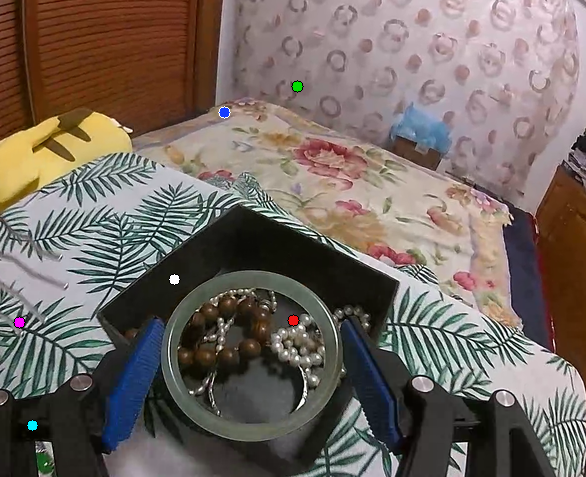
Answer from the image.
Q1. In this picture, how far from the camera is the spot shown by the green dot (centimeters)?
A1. 192.1

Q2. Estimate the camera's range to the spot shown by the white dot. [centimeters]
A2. 18.3

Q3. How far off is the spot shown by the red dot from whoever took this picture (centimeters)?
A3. 19.8

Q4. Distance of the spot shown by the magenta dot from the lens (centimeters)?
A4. 16.1

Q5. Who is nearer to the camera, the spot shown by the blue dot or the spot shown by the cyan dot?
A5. spot shown by the cyan dot

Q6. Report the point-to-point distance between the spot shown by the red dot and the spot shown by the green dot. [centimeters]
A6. 203.7

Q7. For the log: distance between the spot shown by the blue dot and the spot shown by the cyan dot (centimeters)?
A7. 131.8

